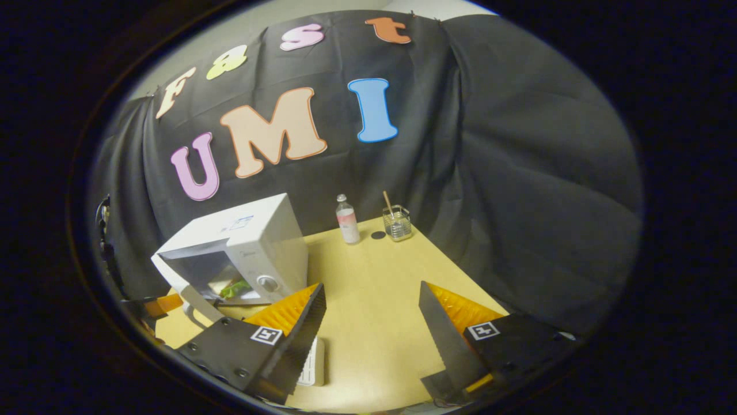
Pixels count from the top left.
I want to know how far the point at x=434, y=143 is from the camera. Give it in centimeters.
71.5
Please report the distance between the lens and the point at x=520, y=220. Give it in centimeters.
55.2
Between the point at x=220, y=148 and the point at x=434, y=143, what's the distance? Give it in centimeters.
88.1
Which has more distance from the camera: the point at x=291, y=258 or the point at x=470, y=244?
point at x=470, y=244
What's the straight distance from the point at x=520, y=220 over to the point at x=470, y=244? Give it in centimeters.
37.1
Say the depth of the point at x=220, y=148. Give it in centimeters.
49.6
